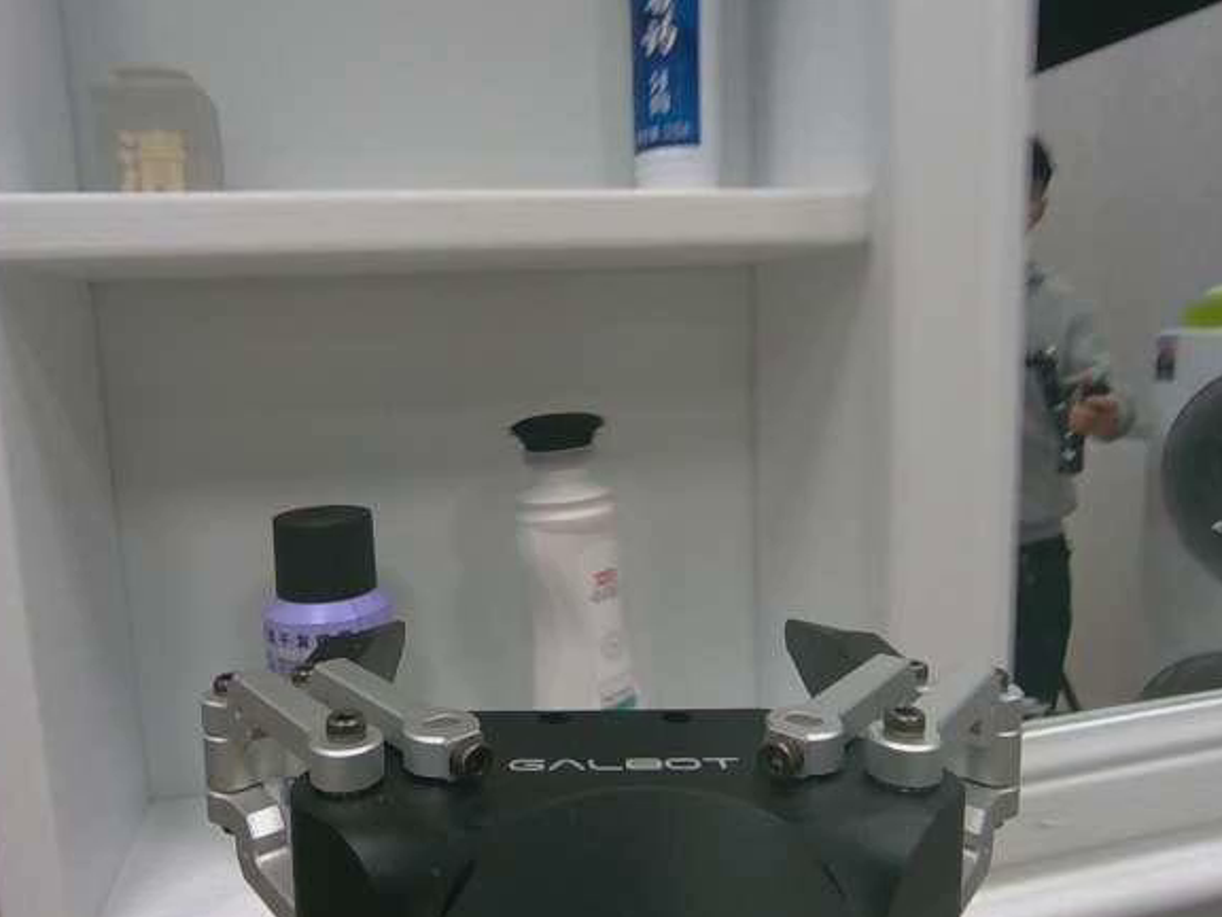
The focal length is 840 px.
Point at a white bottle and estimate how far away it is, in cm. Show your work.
Position in the image: (571, 563)
Edges: (529, 566), (617, 557)
Span in the image = √((617 - 529)² + (566 - 557)²) = 88 px
Real span ≈ 3.4 cm
Distance = focal length · real span / span in the image = 840 · 3.4 / 88 = 32.5 cm
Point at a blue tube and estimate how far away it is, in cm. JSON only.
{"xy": [669, 52], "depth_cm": 32.5}
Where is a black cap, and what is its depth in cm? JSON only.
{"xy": [325, 580], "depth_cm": 28.6}
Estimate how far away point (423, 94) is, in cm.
33.0
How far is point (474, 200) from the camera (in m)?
0.254
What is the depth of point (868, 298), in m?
0.276
